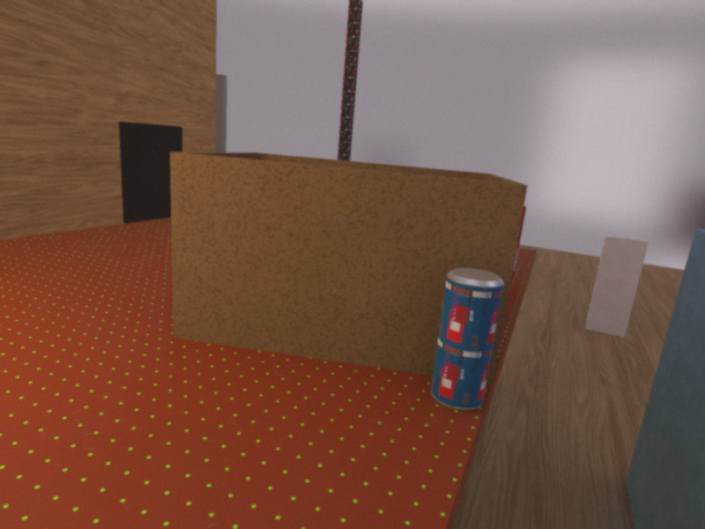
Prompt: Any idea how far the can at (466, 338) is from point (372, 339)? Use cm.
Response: 12.4

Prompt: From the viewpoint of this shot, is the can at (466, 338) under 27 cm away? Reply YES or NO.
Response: NO

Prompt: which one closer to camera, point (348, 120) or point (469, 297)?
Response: point (469, 297)

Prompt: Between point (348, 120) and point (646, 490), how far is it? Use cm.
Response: 176.6

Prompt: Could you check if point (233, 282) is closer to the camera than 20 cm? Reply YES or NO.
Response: NO

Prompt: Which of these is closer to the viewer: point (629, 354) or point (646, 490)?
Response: point (646, 490)

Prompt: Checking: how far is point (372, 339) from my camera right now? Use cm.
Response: 51.3

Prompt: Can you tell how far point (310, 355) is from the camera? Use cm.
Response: 53.0

